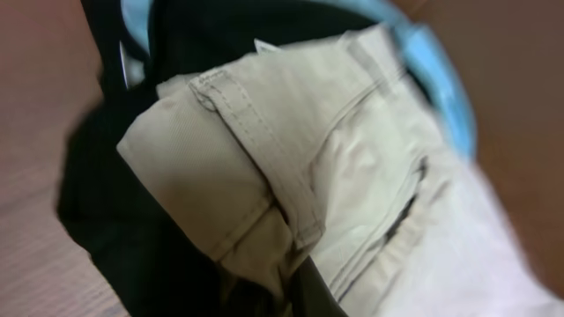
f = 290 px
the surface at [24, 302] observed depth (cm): 16
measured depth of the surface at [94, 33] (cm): 21
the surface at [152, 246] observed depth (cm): 18
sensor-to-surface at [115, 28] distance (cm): 21
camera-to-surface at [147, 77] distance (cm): 21
